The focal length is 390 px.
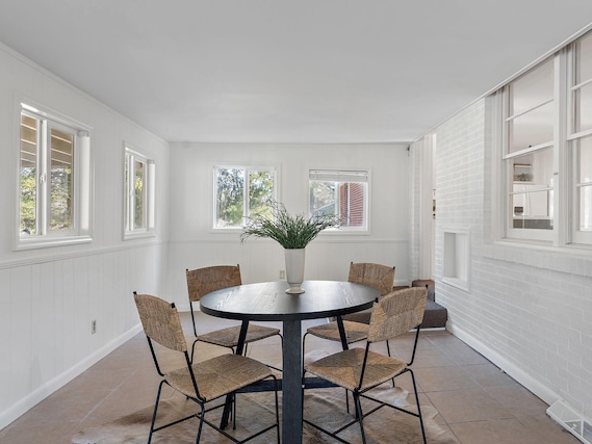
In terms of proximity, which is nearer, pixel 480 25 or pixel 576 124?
pixel 480 25

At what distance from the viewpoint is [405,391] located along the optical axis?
282 centimetres

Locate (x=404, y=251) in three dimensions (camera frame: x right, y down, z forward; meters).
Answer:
(1.57, 0.42, 5.63)

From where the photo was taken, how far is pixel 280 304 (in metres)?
2.15

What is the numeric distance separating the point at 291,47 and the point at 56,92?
1.86 metres

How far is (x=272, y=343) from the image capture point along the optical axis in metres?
3.97

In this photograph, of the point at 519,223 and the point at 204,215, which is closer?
the point at 519,223

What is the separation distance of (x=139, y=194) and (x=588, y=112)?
444 cm

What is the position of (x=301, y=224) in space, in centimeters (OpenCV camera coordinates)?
(3, 1, 247)

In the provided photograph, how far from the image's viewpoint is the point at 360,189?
5654 mm

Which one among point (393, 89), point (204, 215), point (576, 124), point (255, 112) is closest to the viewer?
point (576, 124)

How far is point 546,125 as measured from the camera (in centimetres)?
288

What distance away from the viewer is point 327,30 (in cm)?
221

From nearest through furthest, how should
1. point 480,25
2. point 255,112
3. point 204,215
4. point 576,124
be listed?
point 480,25, point 576,124, point 255,112, point 204,215

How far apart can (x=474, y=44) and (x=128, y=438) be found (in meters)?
3.13

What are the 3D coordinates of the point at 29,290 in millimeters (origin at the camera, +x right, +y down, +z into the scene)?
(-1796, 463, 2609)

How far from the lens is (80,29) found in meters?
2.21

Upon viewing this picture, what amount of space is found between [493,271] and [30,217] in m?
3.73

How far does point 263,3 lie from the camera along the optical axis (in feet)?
6.35

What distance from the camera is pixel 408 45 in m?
2.39

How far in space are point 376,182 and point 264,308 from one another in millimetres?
3932

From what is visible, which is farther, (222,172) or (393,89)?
(222,172)

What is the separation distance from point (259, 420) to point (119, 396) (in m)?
1.10
